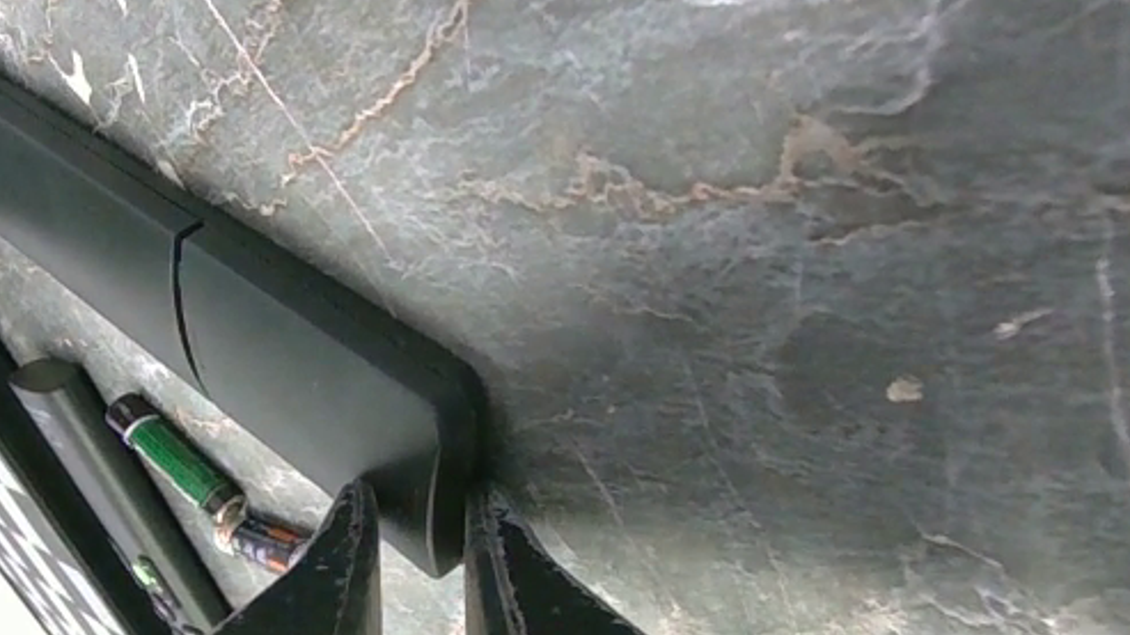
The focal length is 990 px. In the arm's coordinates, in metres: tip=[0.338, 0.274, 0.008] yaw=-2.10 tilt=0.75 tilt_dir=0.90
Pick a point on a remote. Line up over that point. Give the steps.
Remote: pixel (207, 280)
Going straight down, the gripper lands at: (460, 471)
Gap right in the image ≈ -0.044 m
Gap up in the image ≈ 0.020 m
Image right, in the arm's axes = (cos(yaw), sin(yaw)) = (cos(-2.10), sin(-2.10)) = (-0.505, -0.863)
Image up, in the arm's axes = (-sin(yaw), cos(yaw)) = (0.863, -0.505)
Move = gap right × image right + gap up × image up = -0.044 × (-0.505, -0.863) + 0.020 × (0.863, -0.505) = (0.039, 0.028) m
Goal = tip + move = (0.338, 0.274) + (0.039, 0.028) = (0.377, 0.302) m
Distance to move = √(0.039² + 0.028²) = 0.048 m
Lined up before the move (within 0.02 m)? 0.048 ≥ 0.02, so no
